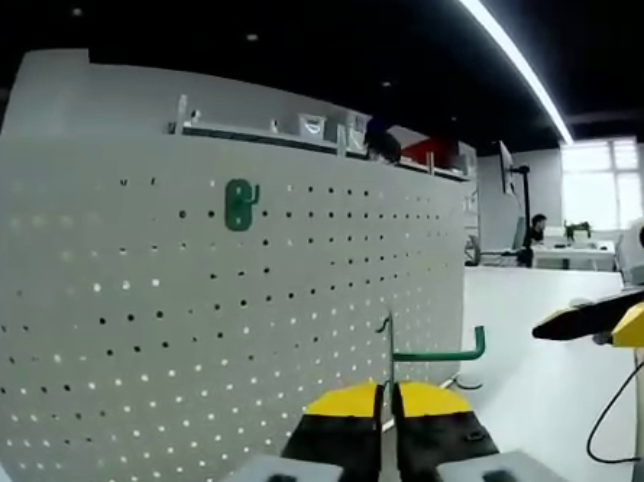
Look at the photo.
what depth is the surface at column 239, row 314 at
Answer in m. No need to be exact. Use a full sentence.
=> The surface at column 239, row 314 has a depth from the camera of 0.26 metres.
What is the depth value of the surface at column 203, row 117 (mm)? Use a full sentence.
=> In camera coordinates, the surface at column 203, row 117 has a depth of 2548 millimetres.
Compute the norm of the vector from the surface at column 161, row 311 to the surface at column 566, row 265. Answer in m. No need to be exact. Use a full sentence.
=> As the crow flies, the surface at column 161, row 311 to the surface at column 566, row 265 is 4.17 metres.
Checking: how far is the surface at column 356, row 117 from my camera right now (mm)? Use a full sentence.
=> From the viewpoint of this photo, the surface at column 356, row 117 is 3232 millimetres away.
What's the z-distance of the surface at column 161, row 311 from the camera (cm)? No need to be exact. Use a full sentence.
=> The surface at column 161, row 311 is at a depth of 22 centimetres.
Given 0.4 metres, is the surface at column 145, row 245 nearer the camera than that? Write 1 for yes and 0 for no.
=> 1
